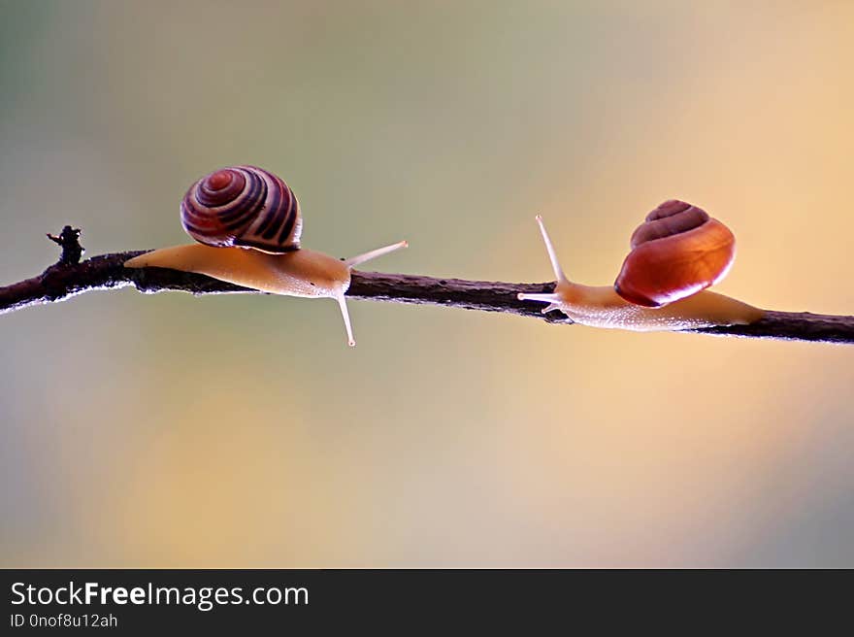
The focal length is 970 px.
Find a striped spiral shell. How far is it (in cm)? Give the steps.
Position in the image: (243, 211)
Opposite edges: (181, 201), (302, 219)
Size in pixels = sqrt((302 - 181)^2 + (219 - 201)^2) = 122 px
Physical size ≈ 2.1 cm
Distance from the camera = focal length * physical size / size in pixels = 970 * 2.1 / 122 = 16.7 cm
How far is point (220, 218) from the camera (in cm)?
16.5
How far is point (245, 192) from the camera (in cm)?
16.6
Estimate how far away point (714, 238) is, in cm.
16.1
